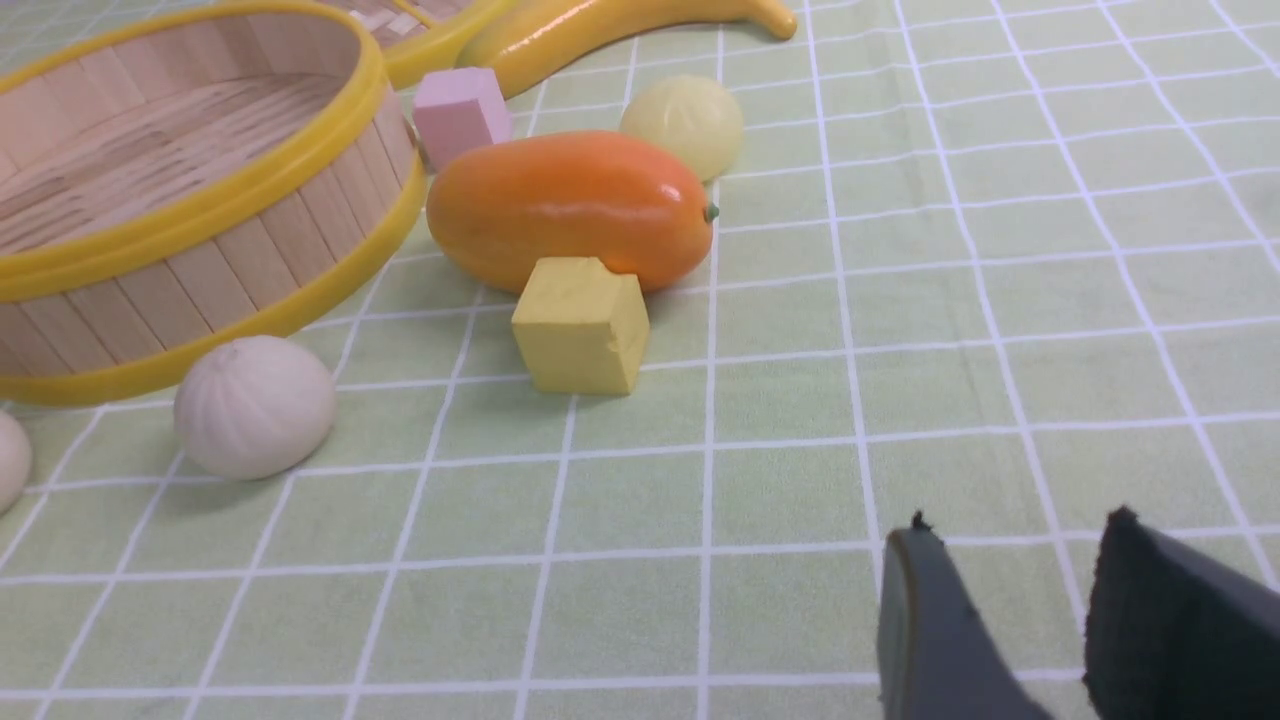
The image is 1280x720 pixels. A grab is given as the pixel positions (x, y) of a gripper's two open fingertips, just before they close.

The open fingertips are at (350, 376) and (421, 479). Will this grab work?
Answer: No

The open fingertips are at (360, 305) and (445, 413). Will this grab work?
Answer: No

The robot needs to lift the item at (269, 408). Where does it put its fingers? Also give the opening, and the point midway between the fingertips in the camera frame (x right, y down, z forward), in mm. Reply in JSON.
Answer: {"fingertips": [[155, 475], [384, 392]], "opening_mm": 80, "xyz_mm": [-133, 20, 313]}

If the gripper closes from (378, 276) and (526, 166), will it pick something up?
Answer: No

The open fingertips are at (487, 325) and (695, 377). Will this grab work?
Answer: Yes

